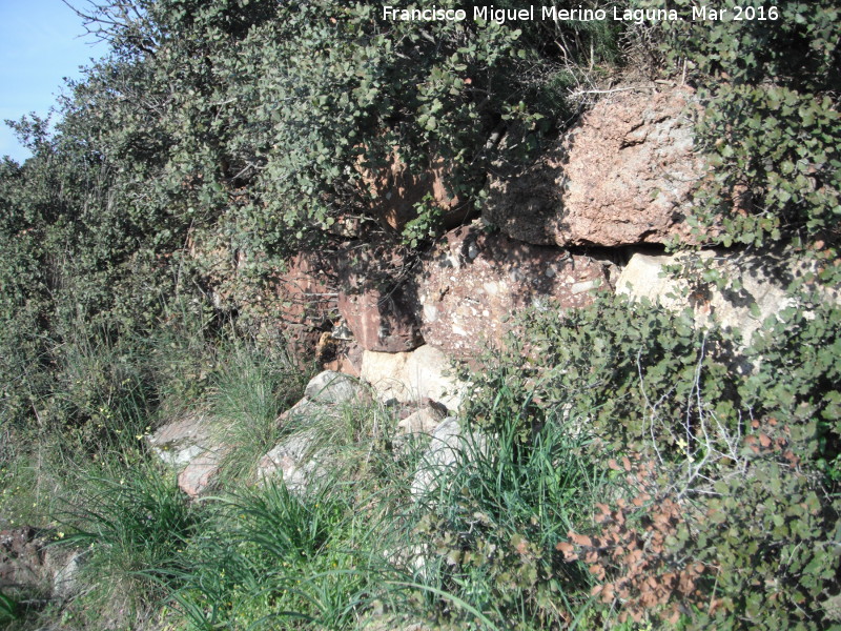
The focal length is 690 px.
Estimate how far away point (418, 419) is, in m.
3.977
